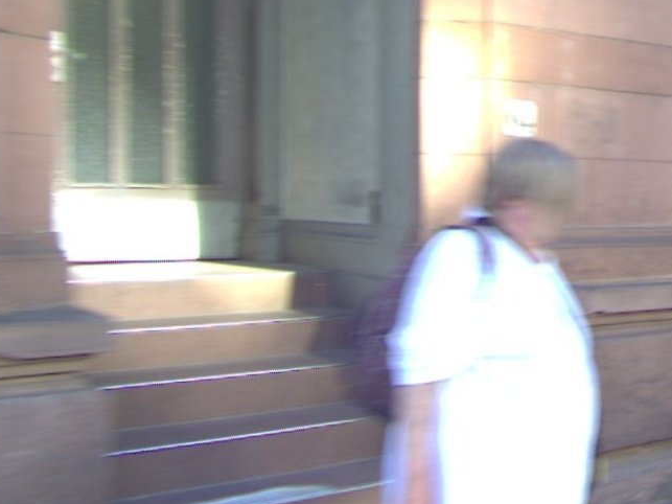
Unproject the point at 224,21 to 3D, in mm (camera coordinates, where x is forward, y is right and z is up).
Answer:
(5957, -590, 1225)

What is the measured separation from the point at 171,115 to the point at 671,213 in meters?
2.71

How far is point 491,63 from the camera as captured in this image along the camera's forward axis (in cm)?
428

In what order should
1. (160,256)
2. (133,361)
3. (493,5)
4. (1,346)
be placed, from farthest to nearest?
(160,256)
(133,361)
(493,5)
(1,346)

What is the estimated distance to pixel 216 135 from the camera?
19.6 ft

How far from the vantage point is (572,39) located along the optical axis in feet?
14.6

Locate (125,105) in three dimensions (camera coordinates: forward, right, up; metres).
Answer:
(5.71, -1.05, 0.73)

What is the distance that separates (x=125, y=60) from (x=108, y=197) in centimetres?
69

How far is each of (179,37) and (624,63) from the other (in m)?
2.48

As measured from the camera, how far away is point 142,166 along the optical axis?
583 cm

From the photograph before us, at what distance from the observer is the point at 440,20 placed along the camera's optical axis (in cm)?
428

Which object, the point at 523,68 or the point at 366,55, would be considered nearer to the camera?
the point at 523,68

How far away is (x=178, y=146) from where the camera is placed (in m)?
5.86

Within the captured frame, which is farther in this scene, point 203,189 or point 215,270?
point 203,189

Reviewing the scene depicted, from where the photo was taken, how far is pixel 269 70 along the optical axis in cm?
584

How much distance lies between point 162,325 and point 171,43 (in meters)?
1.85

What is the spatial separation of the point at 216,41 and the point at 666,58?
99.6 inches

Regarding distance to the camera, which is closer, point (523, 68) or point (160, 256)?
point (523, 68)

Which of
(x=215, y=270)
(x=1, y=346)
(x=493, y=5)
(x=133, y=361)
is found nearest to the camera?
(x=1, y=346)

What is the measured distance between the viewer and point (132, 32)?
5746mm

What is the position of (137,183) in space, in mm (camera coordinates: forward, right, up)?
(5792, -1005, 348)

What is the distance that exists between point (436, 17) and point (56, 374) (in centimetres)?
199

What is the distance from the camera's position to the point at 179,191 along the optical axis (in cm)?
586
